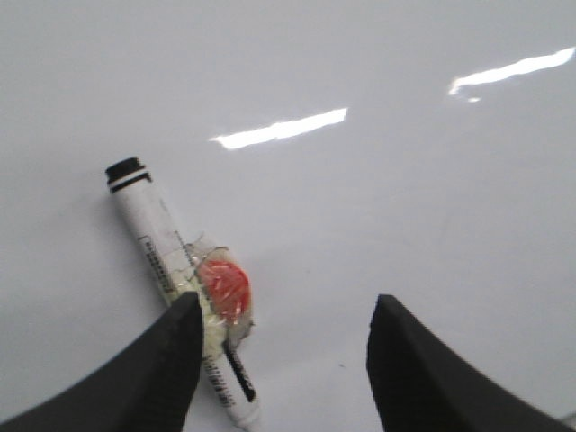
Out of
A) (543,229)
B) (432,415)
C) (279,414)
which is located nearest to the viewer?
(432,415)

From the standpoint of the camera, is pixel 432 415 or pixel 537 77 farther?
pixel 537 77

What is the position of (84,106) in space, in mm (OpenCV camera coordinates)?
(-82, -37, 180)

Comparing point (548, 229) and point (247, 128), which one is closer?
point (247, 128)

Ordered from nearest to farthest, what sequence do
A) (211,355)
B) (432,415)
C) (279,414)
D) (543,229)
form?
(432,415) → (211,355) → (279,414) → (543,229)

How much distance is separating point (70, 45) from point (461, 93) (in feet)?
0.57

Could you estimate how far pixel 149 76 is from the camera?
0.606 feet

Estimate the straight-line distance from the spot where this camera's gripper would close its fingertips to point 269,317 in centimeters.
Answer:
9.1

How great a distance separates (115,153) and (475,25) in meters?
0.17

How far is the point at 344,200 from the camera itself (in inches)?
8.16

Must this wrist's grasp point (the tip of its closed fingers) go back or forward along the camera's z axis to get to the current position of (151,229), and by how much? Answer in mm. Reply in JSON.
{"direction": "forward", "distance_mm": 50}

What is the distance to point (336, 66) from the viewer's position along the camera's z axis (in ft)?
0.66

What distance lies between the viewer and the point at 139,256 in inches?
7.44

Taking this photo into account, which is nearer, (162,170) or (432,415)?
(432,415)

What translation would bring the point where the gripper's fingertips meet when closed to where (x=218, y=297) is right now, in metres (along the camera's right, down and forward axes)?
(-0.028, 0.007, 0.063)

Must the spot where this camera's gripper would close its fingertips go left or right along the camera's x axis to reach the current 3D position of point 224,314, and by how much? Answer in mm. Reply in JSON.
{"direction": "left", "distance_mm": 26}

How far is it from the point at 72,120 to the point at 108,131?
1.4 cm

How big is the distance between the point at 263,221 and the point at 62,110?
0.09 meters

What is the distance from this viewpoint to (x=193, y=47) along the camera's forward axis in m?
0.19

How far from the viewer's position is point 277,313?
0.672 ft

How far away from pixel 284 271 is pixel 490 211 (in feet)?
0.35

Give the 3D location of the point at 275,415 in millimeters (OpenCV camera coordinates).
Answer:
(-6, 102, 210)

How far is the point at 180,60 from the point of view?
0.613ft

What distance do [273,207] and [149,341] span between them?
118 mm

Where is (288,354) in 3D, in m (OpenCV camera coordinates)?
(0.000, 0.073, 0.208)

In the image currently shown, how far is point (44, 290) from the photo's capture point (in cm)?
18.2

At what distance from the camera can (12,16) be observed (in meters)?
0.17
